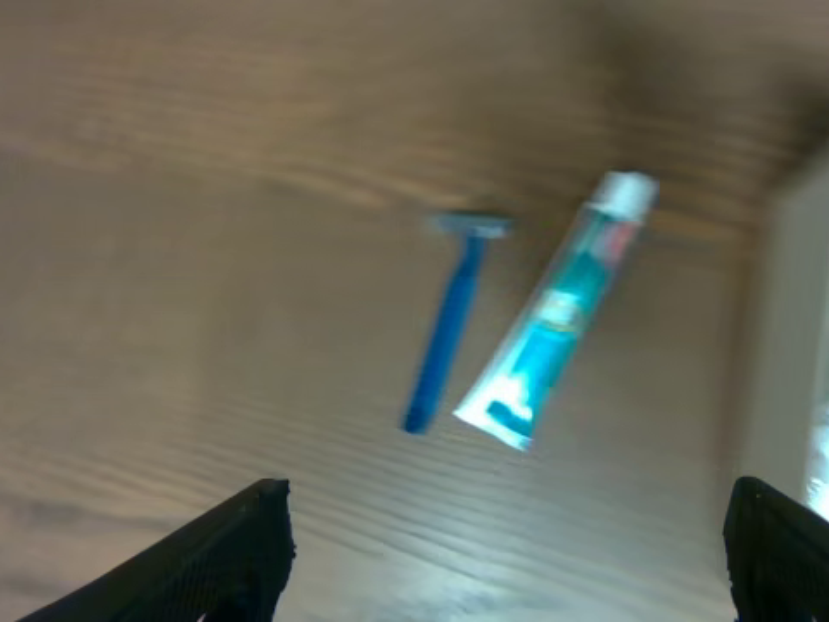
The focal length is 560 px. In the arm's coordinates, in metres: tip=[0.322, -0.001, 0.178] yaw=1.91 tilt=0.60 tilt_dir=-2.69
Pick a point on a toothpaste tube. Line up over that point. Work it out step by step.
Toothpaste tube: pixel (503, 403)
Going straight down, the gripper lands at: (523, 431)
Offset right in the picture ≈ -0.010 m
Offset up in the picture ≈ 0.014 m
Picture right, in the arm's axes = (cos(yaw), sin(yaw)) = (cos(1.91), sin(1.91)) = (-0.333, 0.943)
Picture up, in the arm's axes = (-sin(yaw), cos(yaw)) = (-0.943, -0.333)
Move = offset right × picture right + offset up × picture up = -0.010 × (-0.333, 0.943) + 0.014 × (-0.943, -0.333) = (-0.010, -0.014) m
Target = tip + move = (0.322, -0.001) + (-0.010, -0.014) = (0.312, -0.015) m
Distance to move = √((-0.010)² + (-0.014)²) = 0.017 m
Lined up before moving (within 0.02 m)? 0.017 < 0.02, so yes
